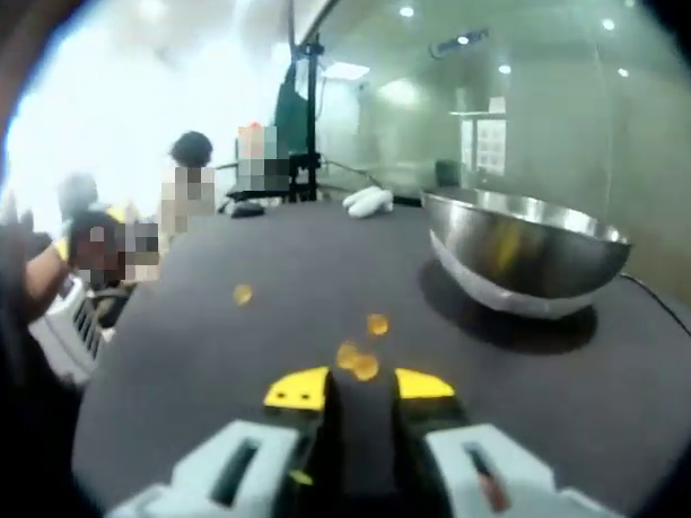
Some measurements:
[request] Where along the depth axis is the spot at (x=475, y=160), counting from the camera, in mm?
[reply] Looks like 532 millimetres.
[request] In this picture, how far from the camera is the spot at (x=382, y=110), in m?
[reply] 0.854 metres.
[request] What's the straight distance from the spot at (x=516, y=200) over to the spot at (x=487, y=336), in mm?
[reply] Around 183 millimetres, point to point.
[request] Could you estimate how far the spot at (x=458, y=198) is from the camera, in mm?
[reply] 234 millimetres or so.
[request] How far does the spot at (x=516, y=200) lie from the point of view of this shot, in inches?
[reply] Maybe 8.9 inches.
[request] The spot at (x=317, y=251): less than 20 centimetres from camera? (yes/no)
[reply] no
